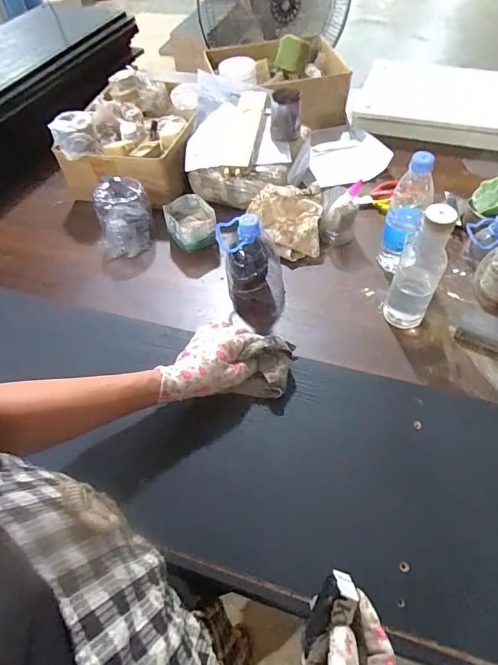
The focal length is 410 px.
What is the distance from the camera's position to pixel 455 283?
0.721 m

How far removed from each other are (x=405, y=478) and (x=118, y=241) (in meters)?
0.634

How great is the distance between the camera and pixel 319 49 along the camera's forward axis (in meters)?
1.034

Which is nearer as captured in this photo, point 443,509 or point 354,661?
point 354,661

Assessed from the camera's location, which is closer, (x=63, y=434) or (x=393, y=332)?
(x=63, y=434)

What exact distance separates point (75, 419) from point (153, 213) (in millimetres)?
547

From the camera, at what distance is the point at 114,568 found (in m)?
0.269

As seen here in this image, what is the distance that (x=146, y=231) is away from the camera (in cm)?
81.3

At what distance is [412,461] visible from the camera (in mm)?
487

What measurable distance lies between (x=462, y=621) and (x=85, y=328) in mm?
564

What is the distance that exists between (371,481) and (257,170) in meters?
0.587

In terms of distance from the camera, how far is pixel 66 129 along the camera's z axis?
80.5cm

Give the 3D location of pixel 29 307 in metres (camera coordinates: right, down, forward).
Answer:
(-0.333, -0.037, 0.628)

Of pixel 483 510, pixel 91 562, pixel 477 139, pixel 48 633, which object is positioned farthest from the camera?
pixel 477 139

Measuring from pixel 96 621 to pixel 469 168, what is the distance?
101.0 cm

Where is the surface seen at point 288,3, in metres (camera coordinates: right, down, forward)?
(0.110, -0.921, 1.159)

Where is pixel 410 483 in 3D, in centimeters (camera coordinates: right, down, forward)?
(18.6, 17.4, 47.6)

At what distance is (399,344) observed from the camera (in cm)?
65.9

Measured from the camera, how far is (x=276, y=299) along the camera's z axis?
0.728m

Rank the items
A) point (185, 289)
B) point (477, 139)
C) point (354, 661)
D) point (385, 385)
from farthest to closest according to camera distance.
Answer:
point (477, 139) > point (185, 289) > point (385, 385) > point (354, 661)

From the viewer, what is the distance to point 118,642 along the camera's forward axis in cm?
23.2

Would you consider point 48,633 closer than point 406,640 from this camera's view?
Yes

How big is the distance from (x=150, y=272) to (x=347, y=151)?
552mm
